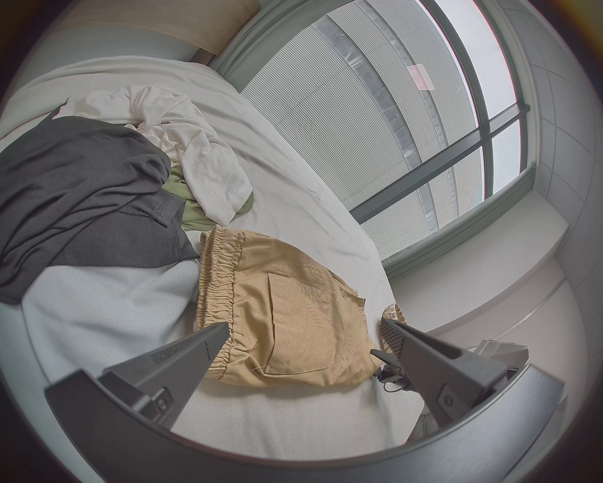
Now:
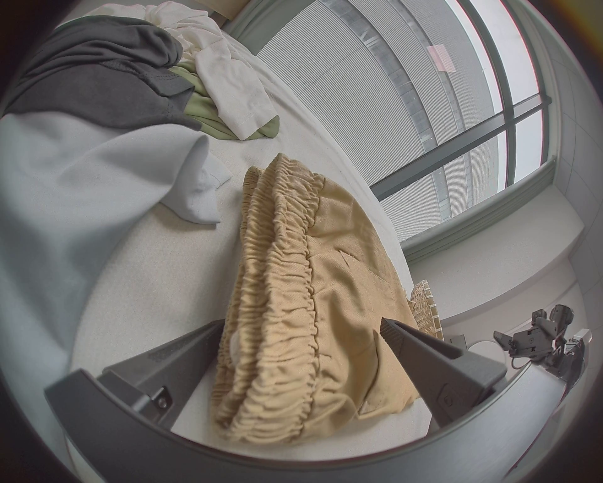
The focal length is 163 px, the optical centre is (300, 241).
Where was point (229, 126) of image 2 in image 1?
[214, 220]
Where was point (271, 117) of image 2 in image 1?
[246, 200]
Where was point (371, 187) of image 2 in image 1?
[357, 207]
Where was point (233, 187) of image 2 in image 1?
hidden
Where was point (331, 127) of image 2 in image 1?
[316, 153]
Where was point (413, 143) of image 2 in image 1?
[397, 159]
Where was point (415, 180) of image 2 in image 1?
[399, 197]
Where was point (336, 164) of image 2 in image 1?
[313, 205]
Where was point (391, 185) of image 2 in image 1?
[380, 203]
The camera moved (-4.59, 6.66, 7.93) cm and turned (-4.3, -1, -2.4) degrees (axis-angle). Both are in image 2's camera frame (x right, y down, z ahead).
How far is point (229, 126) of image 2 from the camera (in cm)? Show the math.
Match in image 1: (214, 220)
Lens distortion: too large to triangulate
Depth ≈ 13.5 cm
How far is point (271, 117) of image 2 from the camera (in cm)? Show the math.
Match in image 1: (246, 200)
Lens distortion: too large to triangulate
Depth ≈ 18.5 cm
